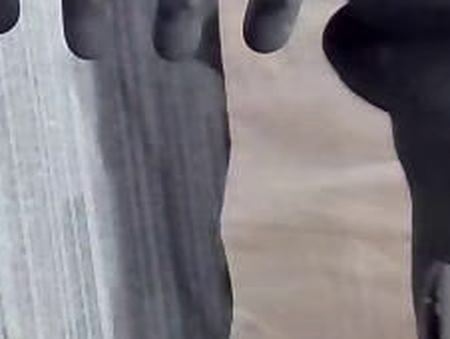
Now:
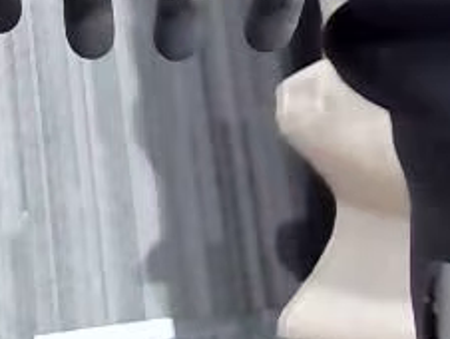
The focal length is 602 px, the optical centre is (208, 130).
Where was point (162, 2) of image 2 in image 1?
on the gripper
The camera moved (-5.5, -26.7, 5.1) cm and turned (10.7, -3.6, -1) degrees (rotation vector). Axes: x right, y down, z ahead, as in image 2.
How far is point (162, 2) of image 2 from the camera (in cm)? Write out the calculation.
Same point in image 1: it moves with the camera, so can't triangulate
Depth by eye ≈ 18.2 cm
